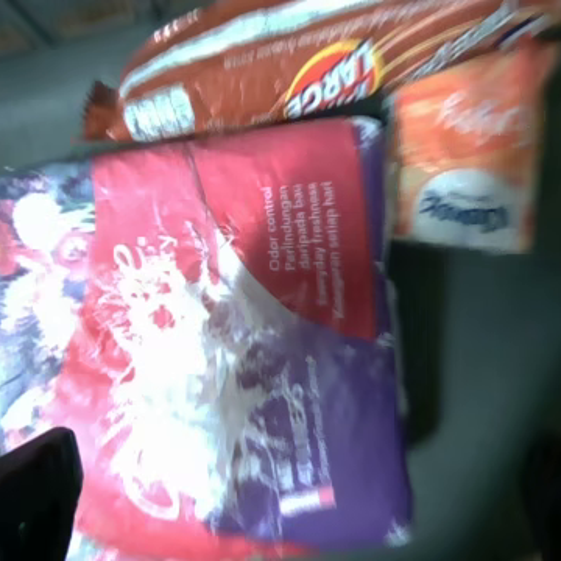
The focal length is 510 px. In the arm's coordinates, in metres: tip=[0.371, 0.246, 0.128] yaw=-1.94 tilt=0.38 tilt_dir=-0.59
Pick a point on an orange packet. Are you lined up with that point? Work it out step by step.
Orange packet: at (466, 111)
Going straight down, the gripper lands at: (279, 382)
Offset right in the picture ≈ 0.058 m
Offset up in the picture ≈ 0.082 m
Picture right, in the arm's axes = (cos(yaw), sin(yaw)) = (cos(-1.94), sin(-1.94)) = (-0.361, -0.933)
Picture up, in the arm's axes = (-sin(yaw), cos(yaw)) = (0.933, -0.361)
Move = offset right × picture right + offset up × picture up = 0.058 × (-0.361, -0.933) + 0.082 × (0.933, -0.361) = (0.056, -0.084) m
New position = tip + move = (0.371, 0.246) + (0.056, -0.084) = (0.427, 0.162) m
Length of the move = √(0.056² + (-0.084)²) = 0.101 m
Lined up (within 0.02 m)? 0.101 ≥ 0.02, so no
